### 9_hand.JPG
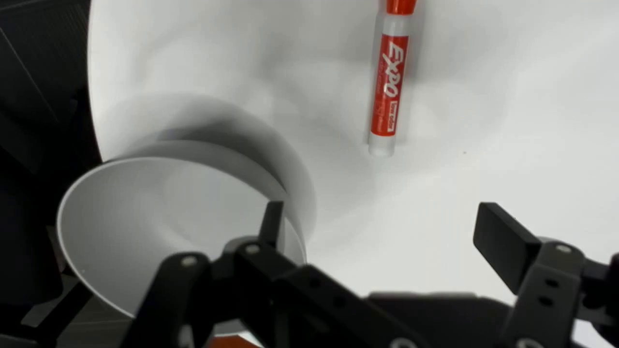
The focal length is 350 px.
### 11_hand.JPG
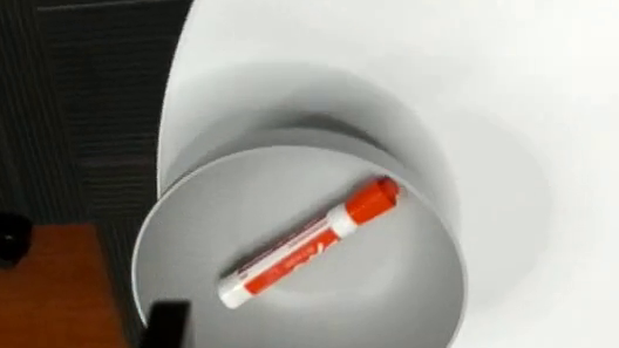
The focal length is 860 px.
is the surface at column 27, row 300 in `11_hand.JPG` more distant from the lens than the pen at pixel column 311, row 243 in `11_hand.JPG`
Yes.

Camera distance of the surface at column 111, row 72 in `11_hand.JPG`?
About 49.3 in.

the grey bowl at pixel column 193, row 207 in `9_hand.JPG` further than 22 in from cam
No.

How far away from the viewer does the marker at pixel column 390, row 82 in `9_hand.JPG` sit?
About 8.8 in.

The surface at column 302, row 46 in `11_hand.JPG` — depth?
About 17.3 in.

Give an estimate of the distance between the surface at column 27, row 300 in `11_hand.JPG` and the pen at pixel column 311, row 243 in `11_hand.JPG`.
About 44.3 in.

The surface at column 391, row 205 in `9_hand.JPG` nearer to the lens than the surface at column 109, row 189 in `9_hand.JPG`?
No.

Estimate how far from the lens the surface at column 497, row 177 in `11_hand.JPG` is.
About 18.6 in.

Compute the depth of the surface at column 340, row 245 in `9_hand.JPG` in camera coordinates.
About 12.7 in.

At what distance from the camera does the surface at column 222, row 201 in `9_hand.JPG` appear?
About 11.6 in.

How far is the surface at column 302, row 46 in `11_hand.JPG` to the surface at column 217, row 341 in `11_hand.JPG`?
About 6.7 in.

